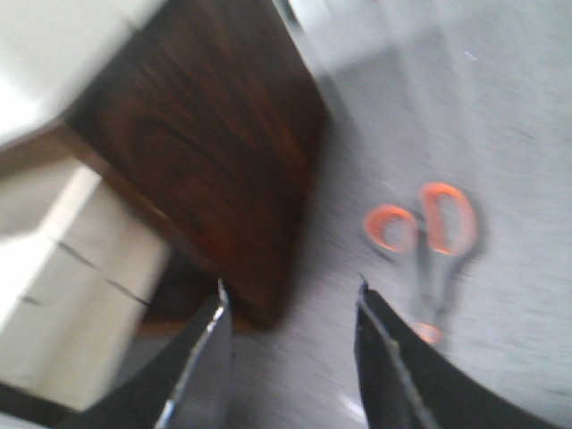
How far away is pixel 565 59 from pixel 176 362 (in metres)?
0.355

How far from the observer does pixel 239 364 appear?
28.5cm

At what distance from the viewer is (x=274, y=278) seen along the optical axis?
12.25 inches

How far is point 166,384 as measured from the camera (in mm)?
88

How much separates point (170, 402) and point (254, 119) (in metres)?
0.252

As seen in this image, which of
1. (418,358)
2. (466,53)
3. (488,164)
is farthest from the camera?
(466,53)

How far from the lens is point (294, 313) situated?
11.71 inches

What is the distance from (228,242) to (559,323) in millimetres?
194

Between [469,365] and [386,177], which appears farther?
[386,177]

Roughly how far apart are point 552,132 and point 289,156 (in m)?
0.183

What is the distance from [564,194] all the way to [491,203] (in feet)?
0.137

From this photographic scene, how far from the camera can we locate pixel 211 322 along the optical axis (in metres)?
0.108

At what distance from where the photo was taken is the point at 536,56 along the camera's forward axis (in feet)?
1.102

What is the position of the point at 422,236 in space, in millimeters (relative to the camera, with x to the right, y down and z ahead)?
(91, 21, 289)

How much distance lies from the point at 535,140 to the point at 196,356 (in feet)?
0.934

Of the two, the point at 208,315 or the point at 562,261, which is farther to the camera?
the point at 562,261

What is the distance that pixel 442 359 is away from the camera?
0.078 metres

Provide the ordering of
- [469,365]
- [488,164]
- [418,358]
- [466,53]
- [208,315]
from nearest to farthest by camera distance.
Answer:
[418,358] → [208,315] → [469,365] → [488,164] → [466,53]

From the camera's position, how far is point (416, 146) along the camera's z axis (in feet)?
1.087

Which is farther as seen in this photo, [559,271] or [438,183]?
[438,183]

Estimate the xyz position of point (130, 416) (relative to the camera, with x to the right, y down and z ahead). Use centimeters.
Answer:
(-2.8, 3.9, 8.2)

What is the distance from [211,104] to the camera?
27.6 centimetres

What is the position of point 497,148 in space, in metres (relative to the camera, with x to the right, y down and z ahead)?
(0.146, -0.038, 0.303)
